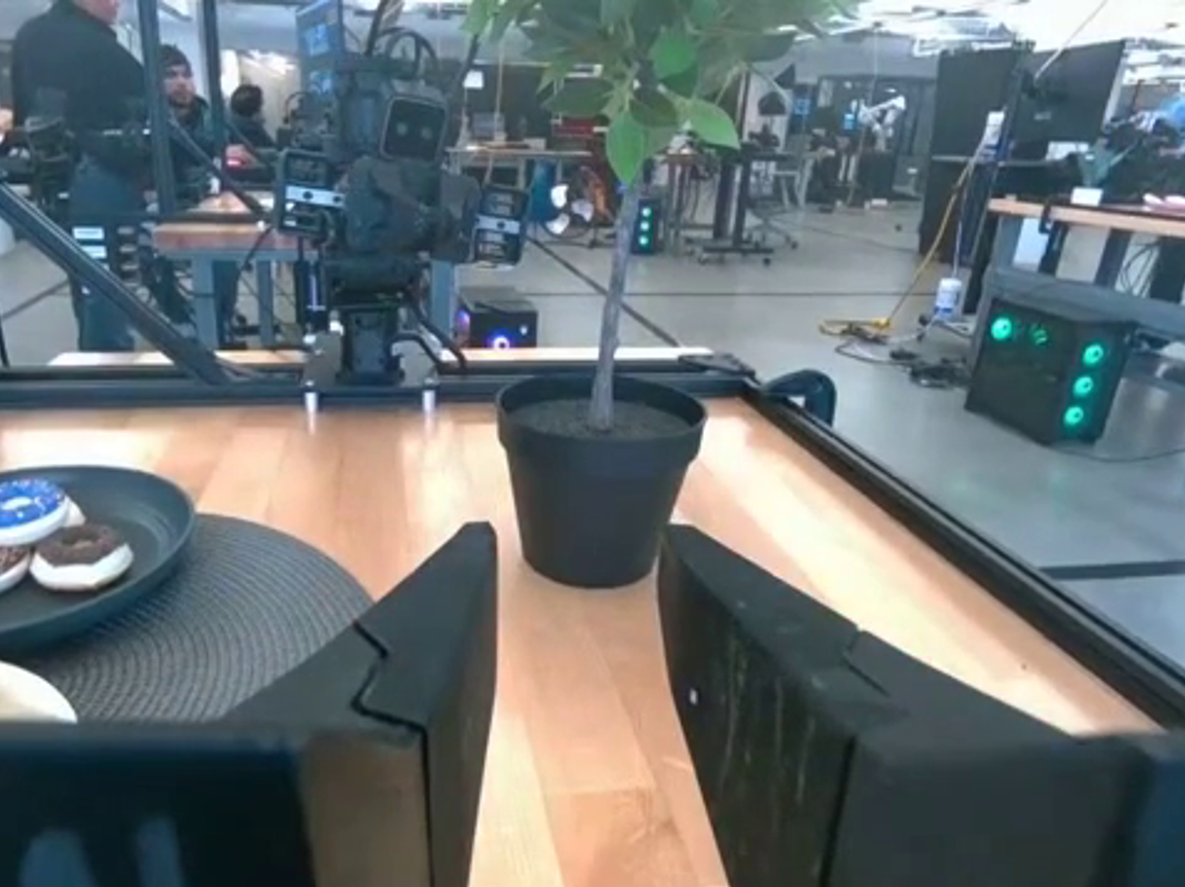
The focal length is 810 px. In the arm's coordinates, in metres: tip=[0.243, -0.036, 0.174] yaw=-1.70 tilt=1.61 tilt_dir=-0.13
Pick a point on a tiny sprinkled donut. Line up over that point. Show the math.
Tiny sprinkled donut: at (23, 510)
Spot straight below the gripper: below the image
Offset right in the image ≈ -0.271 m
Offset up in the image ≈ 0.321 m
Image right, in the arm's axes = (cos(yaw), sin(yaw)) = (cos(-1.70), sin(-1.70)) = (-0.129, -0.992)
Image up, in the arm's axes = (-sin(yaw), cos(yaw)) = (0.992, -0.129)
Move = offset right × image right + offset up × image up = -0.271 × (-0.129, -0.992) + 0.321 × (0.992, -0.129) = (0.353, 0.227) m
New position = tip + move = (0.243, -0.036) + (0.353, 0.227) = (0.596, 0.191) m
Length of the move = √(0.353² + 0.227²) = 0.420 m
Already lined up (within 0.02 m)? 0.420 ≥ 0.02, so no
